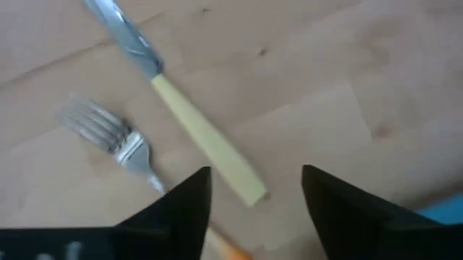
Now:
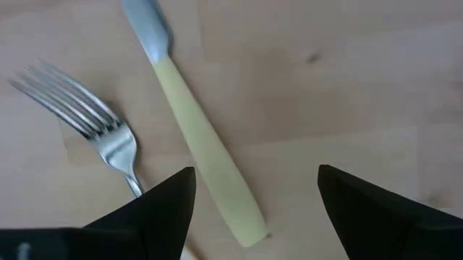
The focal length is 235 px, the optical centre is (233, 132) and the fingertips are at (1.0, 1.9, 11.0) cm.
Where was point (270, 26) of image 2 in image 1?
[228, 37]
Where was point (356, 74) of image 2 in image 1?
[295, 55]
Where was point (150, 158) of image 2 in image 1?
[162, 156]
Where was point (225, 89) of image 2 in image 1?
[208, 88]
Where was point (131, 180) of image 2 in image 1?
[150, 179]
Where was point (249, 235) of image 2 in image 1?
[251, 193]
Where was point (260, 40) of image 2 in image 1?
[224, 47]
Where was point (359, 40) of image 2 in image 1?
[291, 32]
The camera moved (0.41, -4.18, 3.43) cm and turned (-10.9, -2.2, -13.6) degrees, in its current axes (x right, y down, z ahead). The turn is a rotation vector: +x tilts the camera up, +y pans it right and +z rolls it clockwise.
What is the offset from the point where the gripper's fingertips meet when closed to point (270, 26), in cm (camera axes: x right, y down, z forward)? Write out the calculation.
In image 1: (228, 37)
Lens distortion: small
Without the rotation = (228, 37) rotated by (10.9, 2.2, 13.6) degrees = (267, -17)
Shift in y = -17 - 26 = -43 px
Pixels from centre = -17 - 132 = -149 px
Depth = (focal length * move down - pixels from centre * move ahead) / shift = (235 * (-4.18) - (-149) * 3.43) / (-43) = (-982.3 - (-511.07)) / (-43) = -471.23 / (-43) = 11.0 cm
Right of the camera = (x - centre x) * depth / focal length = (270 - 233) * 11.0 / 235 = 1.7 cm
Down from the camera = (y - centre y) * depth / focal length = (26 - 132) * 11.0 / 235 = -5.0 cm
From the fingertips = (right, down, depth) - fingertips = (1.7, -5.0, 11.0) - (1.0, 1.9, 11.0) = (0.7, -6.9, 0.0) cm
Would the fingertips close on that exact spot? no
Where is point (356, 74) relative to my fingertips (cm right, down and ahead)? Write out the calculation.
In image 1: (295, 55)
Lens distortion: small
Without the rotation = (295, 55) rotated by (10.9, 2.2, 13.6) degrees = (334, 21)
Shift in y = 21 - 74 = -53 px
Pixels from centre = 21 - 132 = -111 px
Depth = (focal length * move down - pixels from centre * move ahead) / shift = (235 * (-4.18) - (-111) * 3.43) / (-53) = (-982.3 - (-380.73)) / (-53) = -601.57 / (-53) = 11.4 cm
Right of the camera = (x - centre x) * depth / focal length = (356 - 233) * 11.4 / 235 = 6.0 cm
Down from the camera = (y - centre y) * depth / focal length = (74 - 132) * 11.4 / 235 = -2.8 cm
From the fingertips = (right, down, depth) - fingertips = (6.0, -2.8, 11.4) - (1.0, 1.9, 11.0) = (5.0, -4.7, 0.4) cm
Would the fingertips close on that exact spot? no
